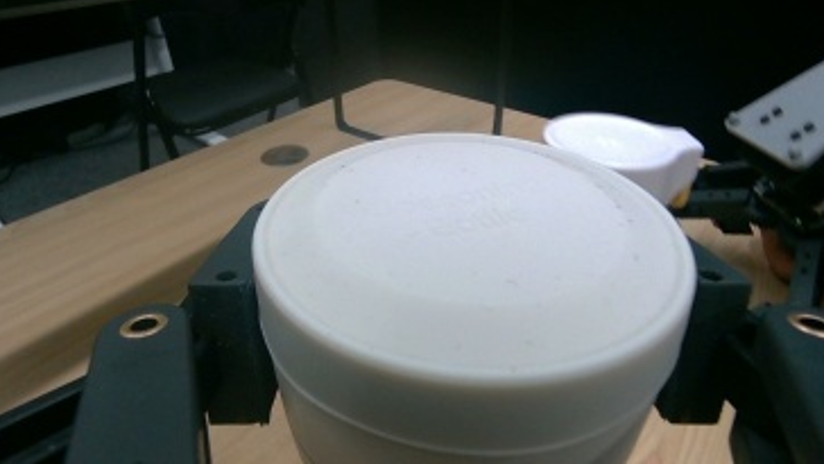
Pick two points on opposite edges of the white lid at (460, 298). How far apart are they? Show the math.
Actual span ≈ 5.8 cm
Edges: (259, 298), (693, 298)
Apparent span = 693 - 259 = 434 px
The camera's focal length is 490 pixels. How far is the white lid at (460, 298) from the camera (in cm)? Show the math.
Depth = focal length * actual span / apparent span = 490 * 5.8 / 434 = 6.5 cm
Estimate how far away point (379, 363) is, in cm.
5.6
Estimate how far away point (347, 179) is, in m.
0.09
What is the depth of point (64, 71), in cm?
170.8
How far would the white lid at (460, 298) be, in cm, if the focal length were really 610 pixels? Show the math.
Depth = focal length * actual span / apparent span = 610 * 5.8 / 434 = 8.2 cm
